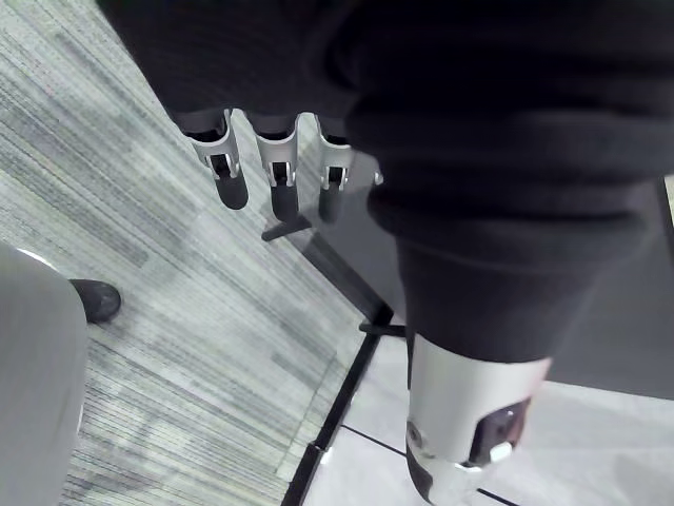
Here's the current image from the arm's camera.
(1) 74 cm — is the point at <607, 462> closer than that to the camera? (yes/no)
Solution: Yes
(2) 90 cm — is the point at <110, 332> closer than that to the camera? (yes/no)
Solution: Yes
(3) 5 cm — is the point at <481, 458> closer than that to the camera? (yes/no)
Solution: No
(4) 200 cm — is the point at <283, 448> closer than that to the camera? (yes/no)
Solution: Yes
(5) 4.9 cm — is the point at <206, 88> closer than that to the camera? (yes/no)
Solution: No
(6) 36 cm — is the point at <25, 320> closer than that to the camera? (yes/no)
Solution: Yes
